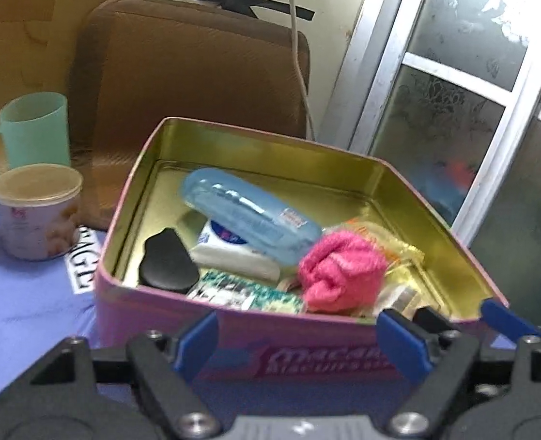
- Euclidean distance the blue bottle at (246, 208) to the green mug at (34, 133): 22.8 cm
- the point at (295, 144) z-depth: 45.3 cm
- the green mug at (34, 133) distance from lens: 29.5 cm
- the brown chair at (193, 63) distance from lens: 43.1 cm
- the beige cup at (36, 208) depth estimate: 23.5 cm
- farther from lens, the blue bottle at (246, 208) or the fluffy pink sock ball at (339, 275): the blue bottle
- sensor-to-point at (23, 365) distance: 16.8 cm
- range to the open pink macaron tin at (246, 340): 18.5 cm
